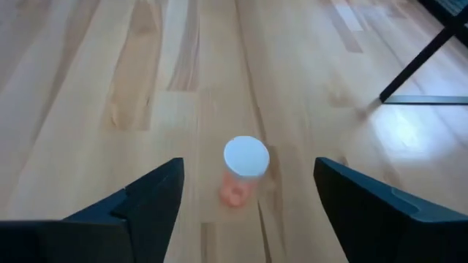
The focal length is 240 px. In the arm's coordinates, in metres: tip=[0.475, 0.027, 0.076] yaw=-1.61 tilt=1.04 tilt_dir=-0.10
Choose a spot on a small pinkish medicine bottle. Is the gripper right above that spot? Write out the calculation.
Small pinkish medicine bottle: pixel (236, 196)
Going straight down, the gripper lands at: (236, 224)
Offset right in the image ~ -0.002 m
Offset up in the image ~ 0.014 m
Image right, in the arm's axes = (cos(yaw), sin(yaw)) = (cos(-1.61), sin(-1.61)) = (-0.039, -0.999)
Image up, in the arm's axes = (-sin(yaw), cos(yaw)) = (0.999, -0.039)
Move = offset right * image right + offset up * image up = -0.002 * (-0.039, -0.999) + 0.014 * (0.999, -0.039) = (0.014, 0.001) m
Target = tip + move = (0.475, 0.027) + (0.014, 0.001) = (0.489, 0.028) m
Length of the move = sqrt(0.014**2 + 0.001**2) = 0.014 m
Lined up (within 0.02 m)? 0.014 < 0.02, so yes
